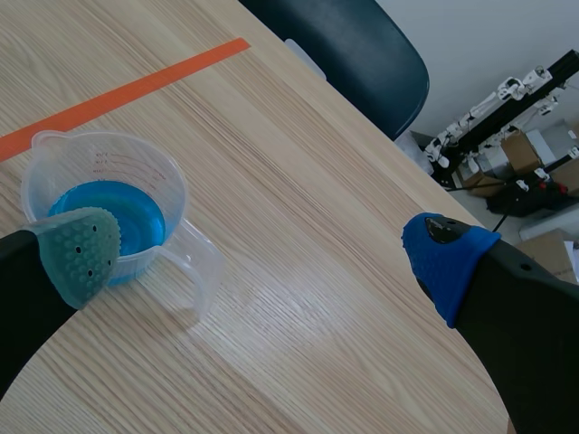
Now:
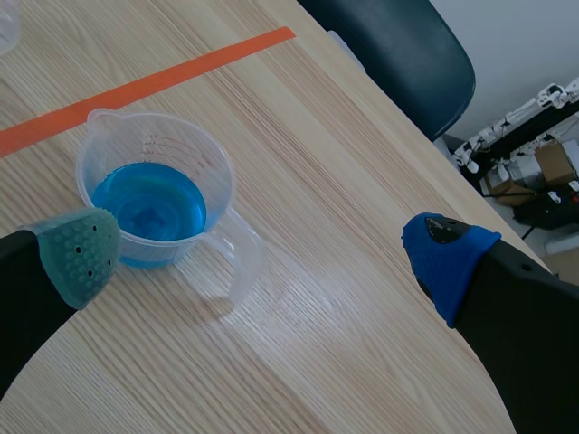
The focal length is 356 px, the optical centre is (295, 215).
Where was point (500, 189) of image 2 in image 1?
[472, 181]
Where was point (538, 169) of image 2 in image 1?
[506, 159]
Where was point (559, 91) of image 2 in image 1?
[517, 84]
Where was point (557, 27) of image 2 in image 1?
[509, 24]
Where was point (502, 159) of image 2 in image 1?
[471, 152]
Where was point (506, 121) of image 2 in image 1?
[470, 116]
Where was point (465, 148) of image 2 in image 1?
[435, 144]
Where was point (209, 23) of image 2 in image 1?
[162, 39]
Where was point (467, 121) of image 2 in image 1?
[433, 118]
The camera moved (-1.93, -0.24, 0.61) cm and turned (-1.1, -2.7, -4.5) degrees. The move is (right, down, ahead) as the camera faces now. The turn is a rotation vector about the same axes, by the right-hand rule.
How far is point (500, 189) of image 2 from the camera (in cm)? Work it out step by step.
In image 1: (472, 181)
Lens distortion: small
Without the rotation = (472, 181) rotated by (1.1, 2.7, 4.5) degrees = (496, 188)
Shift in x = 496 - 500 = -4 px, too small to triangulate
Depth: about 176.3 cm
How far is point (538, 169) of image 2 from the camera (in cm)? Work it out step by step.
In image 1: (506, 159)
Lens distortion: small
Without the rotation = (506, 159) rotated by (1.1, 2.7, 4.5) degrees = (534, 168)
Shift in x = 534 - 538 = -4 px, too small to triangulate
Depth: about 170.5 cm
